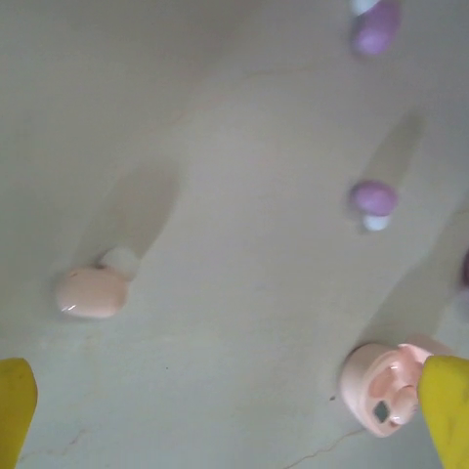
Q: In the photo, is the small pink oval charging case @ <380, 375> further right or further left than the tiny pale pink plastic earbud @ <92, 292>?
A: right
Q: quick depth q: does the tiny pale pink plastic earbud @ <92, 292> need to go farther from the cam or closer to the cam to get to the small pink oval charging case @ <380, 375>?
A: farther
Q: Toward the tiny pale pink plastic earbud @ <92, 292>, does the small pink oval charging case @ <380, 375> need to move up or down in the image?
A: up
